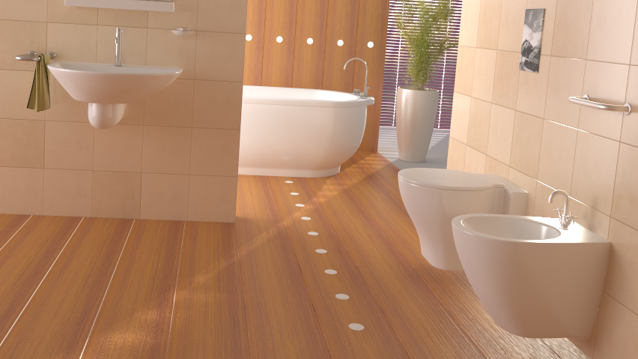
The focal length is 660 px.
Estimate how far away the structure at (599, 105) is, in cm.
238.4
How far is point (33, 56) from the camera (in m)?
3.400
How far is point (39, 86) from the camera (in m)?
3.393
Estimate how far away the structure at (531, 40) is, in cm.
295.9
